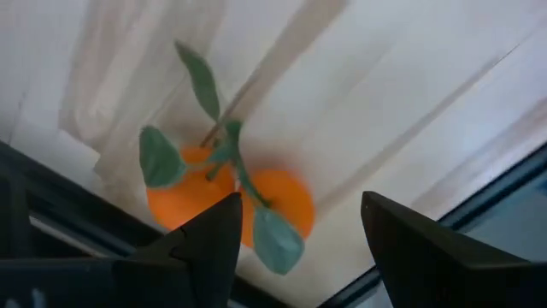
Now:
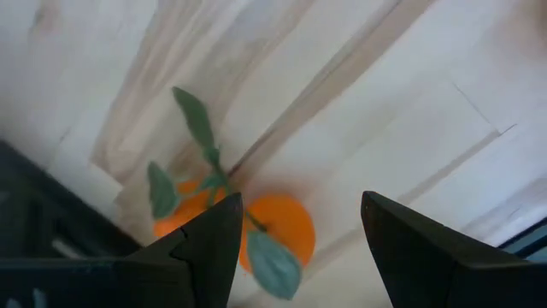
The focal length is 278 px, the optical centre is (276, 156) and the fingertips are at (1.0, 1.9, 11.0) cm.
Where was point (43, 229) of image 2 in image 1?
[13, 206]
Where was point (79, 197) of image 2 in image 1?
[51, 169]
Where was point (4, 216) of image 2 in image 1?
out of view
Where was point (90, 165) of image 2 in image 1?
[58, 133]
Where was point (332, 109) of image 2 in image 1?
[316, 48]
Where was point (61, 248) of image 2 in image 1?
[40, 225]
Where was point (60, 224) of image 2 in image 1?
[31, 196]
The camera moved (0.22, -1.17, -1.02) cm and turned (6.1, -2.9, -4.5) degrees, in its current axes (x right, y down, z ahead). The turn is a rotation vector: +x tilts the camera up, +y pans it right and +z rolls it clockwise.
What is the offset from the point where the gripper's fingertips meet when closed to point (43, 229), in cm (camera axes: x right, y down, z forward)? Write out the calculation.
Match in image 1: (13, 206)
Lens distortion: small
Without the rotation = (13, 206) rotated by (-6.1, 2.9, 4.5) degrees = (29, 214)
Parallax in y = 214 - 229 = -15 px
Pixels from centre = 214 - 156 = 58 px
Depth = (focal length * move down - pixels from centre * move ahead) / parallax = (278 * (-1.17) - 58 * (-1.02)) / (-15) = (-325.26 - (-59.16)) / (-15) = -266.1 / (-15) = 17.7 cm
Right of the camera ≈ -15.1 cm
Down from the camera ≈ 4.7 cm
Offset = (right, down, depth) - fingertips = (-15.1, 4.7, 17.7) - (1.0, 1.9, 11.0) = (-16.1, 2.8, 6.7) cm
Between the fingers? no
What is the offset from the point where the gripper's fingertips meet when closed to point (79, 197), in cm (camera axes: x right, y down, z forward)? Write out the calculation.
Match in image 1: (51, 169)
Lens distortion: small
Without the rotation = (51, 169) rotated by (-6.1, 2.9, 4.5) degrees = (70, 181)
Parallax in y = 181 - 197 = -16 px
Pixels from centre = 181 - 156 = 25 px
Depth = (focal length * move down - pixels from centre * move ahead) / parallax = (278 * (-1.17) - 25 * (-1.02)) / (-16) = (-325.26 - (-25.5)) / (-16) = -299.76 / (-16) = 18.7 cm
Right of the camera ≈ -13.4 cm
Down from the camera ≈ 2.8 cm
Offset = (right, down, depth) - fingertips = (-13.4, 2.8, 18.7) - (1.0, 1.9, 11.0) = (-14.4, 0.9, 7.7) cm
Between the fingers? no
